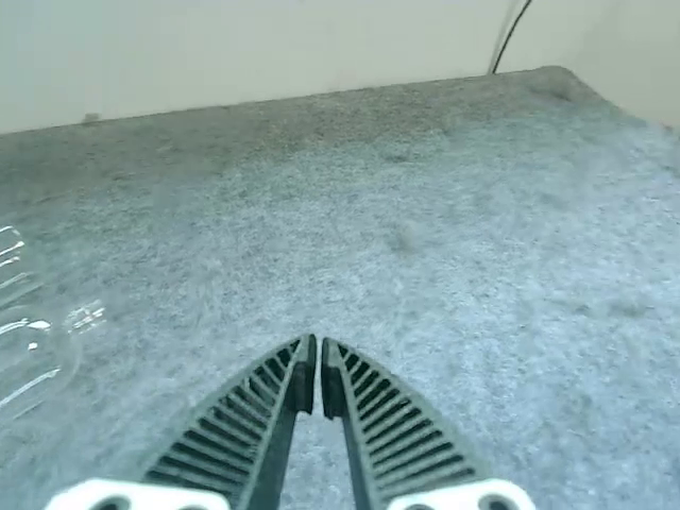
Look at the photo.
Give me the range from the camera to the pale wall at pixel (265, 43). Use cm. Roughly is fine.
=> 41
Give me the range from the camera to the surface at (437, 245). Use cm. Roughly is fine.
=> 30
Give me the range from the camera to the surface at (602, 205). Use cm. Roughly is fine.
=> 34
Give me the range from the camera to the surface at (401, 177). Use cm. Roughly is fine.
=> 35
Give me the range from the camera to the surface at (529, 77). Use cm. Roughly is fine.
=> 51
